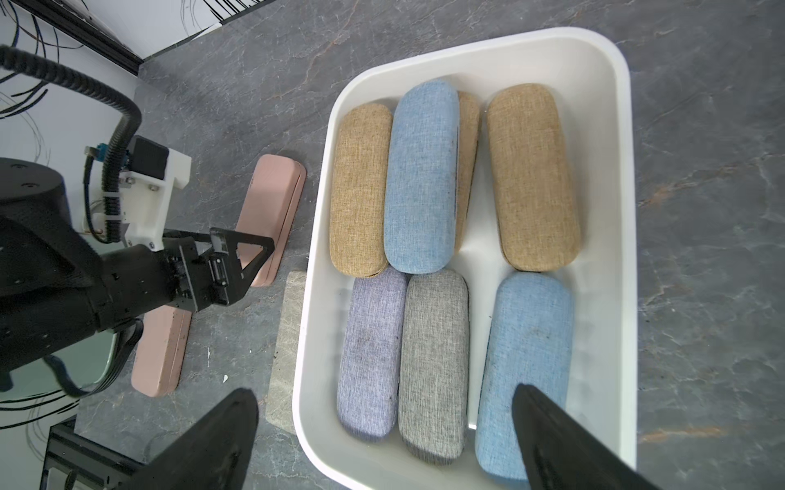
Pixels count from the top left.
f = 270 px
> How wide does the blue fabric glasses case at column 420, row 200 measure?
0.06 m
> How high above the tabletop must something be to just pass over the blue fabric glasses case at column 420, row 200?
0.08 m
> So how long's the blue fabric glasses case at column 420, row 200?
0.15 m
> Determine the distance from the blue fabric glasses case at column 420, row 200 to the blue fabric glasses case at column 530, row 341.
0.14 m
